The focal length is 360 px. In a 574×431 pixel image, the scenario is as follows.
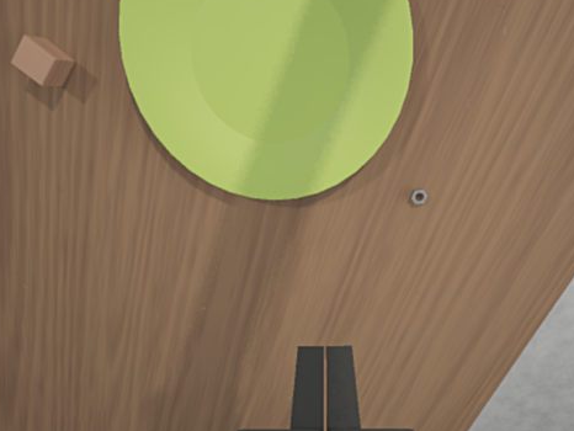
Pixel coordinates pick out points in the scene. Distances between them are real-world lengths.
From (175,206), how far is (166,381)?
0.226 meters

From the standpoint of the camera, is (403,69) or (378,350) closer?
(403,69)

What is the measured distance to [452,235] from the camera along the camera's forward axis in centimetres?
33.7

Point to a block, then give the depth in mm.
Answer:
[42,60], 299 mm

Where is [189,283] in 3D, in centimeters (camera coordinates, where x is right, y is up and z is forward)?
(-10.1, -7.3, 38.4)

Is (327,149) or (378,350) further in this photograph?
(378,350)

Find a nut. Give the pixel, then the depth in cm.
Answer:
(420, 200), 32.5 cm

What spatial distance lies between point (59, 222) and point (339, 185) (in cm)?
27.4

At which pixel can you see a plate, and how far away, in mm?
(267, 58), 300 mm

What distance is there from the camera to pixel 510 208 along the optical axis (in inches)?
12.70

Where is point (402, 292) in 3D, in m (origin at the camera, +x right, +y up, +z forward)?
(0.123, -0.082, 0.364)

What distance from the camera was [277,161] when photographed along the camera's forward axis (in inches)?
12.64

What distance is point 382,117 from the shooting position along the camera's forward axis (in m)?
0.292

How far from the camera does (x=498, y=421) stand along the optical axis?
1358 mm

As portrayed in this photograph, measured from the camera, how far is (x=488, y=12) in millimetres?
274

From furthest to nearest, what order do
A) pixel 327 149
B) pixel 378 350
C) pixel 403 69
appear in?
pixel 378 350 > pixel 327 149 > pixel 403 69

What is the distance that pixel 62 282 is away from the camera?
398 millimetres

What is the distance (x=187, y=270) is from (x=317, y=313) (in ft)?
0.472

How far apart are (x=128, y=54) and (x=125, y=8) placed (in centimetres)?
3.1

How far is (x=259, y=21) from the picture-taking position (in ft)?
0.957
